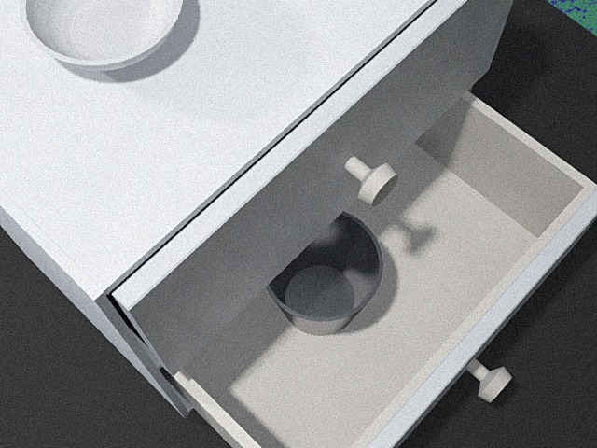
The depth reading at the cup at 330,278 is 64.1 cm.
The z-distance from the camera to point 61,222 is 36.4 cm.
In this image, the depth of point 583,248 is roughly 66.3 cm.
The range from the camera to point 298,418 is 59.7 cm.
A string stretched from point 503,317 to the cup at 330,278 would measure 18.0 cm.
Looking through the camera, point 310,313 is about 62.8 cm away.
